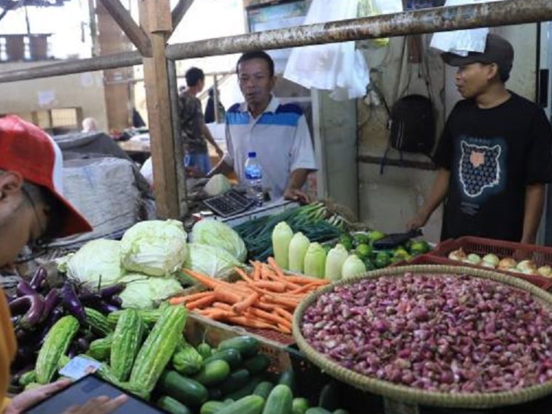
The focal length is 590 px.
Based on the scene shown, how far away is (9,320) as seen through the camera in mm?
1329

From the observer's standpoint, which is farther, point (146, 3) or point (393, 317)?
point (146, 3)

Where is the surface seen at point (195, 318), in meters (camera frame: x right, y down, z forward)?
(-0.37, 0.52, 2.70)

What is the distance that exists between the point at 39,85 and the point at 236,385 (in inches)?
478

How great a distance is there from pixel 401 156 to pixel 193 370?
515 centimetres

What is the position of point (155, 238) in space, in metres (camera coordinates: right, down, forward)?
(-0.69, 0.18, 3.30)

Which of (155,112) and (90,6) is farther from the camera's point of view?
(90,6)

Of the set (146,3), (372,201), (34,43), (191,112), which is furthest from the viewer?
(34,43)

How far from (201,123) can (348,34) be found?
676 cm

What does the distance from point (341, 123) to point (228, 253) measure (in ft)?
12.8

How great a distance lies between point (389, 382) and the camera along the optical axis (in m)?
1.82

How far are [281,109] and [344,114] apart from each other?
1981mm

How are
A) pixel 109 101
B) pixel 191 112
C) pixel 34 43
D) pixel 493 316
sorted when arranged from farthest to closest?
pixel 109 101
pixel 34 43
pixel 191 112
pixel 493 316

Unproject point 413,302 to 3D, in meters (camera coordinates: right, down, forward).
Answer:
(0.53, 0.37, 2.27)

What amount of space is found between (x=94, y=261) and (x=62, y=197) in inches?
72.0

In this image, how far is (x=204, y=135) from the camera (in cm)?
924

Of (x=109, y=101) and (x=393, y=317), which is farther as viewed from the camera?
(x=109, y=101)

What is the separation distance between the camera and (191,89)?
9.29 metres

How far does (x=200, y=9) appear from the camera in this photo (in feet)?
56.0

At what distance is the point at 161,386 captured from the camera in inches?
86.8

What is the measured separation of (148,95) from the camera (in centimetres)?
354

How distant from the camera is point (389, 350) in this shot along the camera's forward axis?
78.6 inches

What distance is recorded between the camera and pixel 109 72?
48.4 feet
